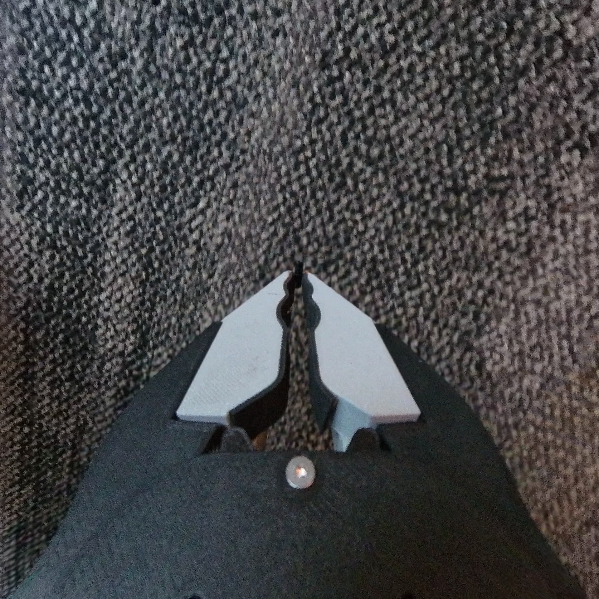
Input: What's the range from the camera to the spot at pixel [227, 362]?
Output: 79 mm
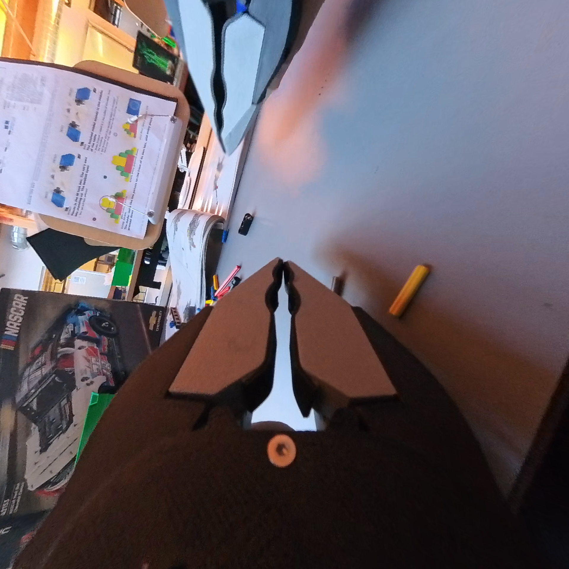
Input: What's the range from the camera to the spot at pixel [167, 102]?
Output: 477 mm
